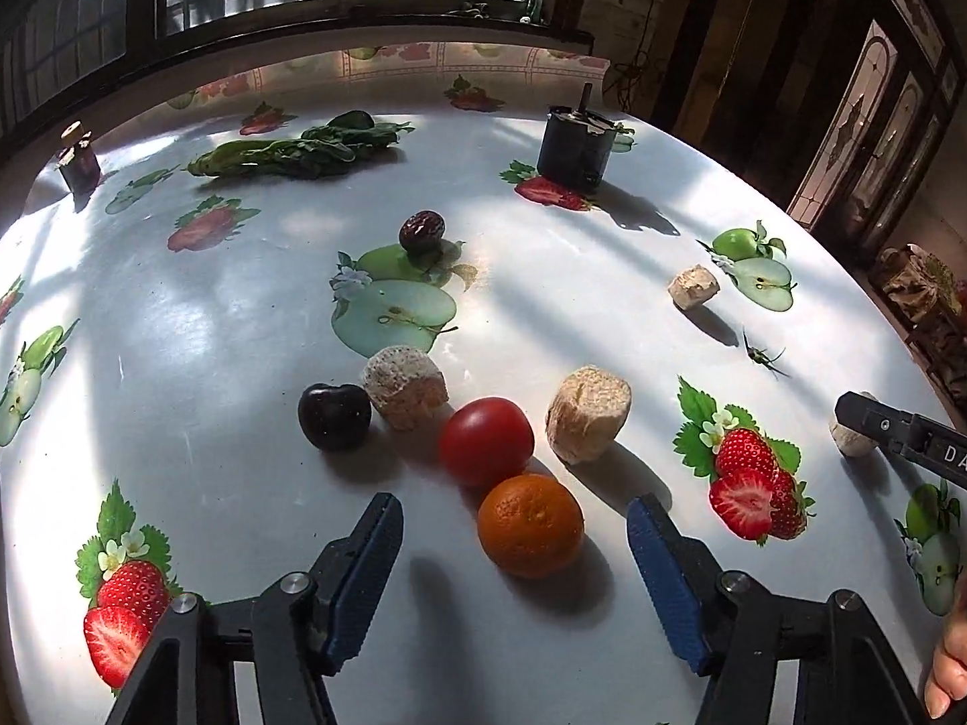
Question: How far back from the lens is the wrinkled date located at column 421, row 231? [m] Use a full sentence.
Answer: The distance between the lens and the wrinkled date located at column 421, row 231 is 0.210 m.

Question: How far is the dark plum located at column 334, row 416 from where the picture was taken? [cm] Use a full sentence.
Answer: From the lens, the dark plum located at column 334, row 416 is about 13.2 cm away.

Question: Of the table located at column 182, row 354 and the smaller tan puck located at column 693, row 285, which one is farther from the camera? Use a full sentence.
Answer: Between the smaller tan puck located at column 693, row 285 and the table located at column 182, row 354, the object deeper in the scene is the smaller tan puck.

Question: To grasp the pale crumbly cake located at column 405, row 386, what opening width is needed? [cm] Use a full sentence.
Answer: A grasp on the pale crumbly cake located at column 405, row 386 requires a jaw opening of about 2.6 cm.

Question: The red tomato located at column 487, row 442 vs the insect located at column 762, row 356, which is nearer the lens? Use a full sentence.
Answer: Between the red tomato located at column 487, row 442 and the insect located at column 762, row 356, the one more in the foreground is the red tomato.

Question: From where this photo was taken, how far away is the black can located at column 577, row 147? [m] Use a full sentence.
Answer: Measured from the camera, the black can located at column 577, row 147 is 0.283 m away.

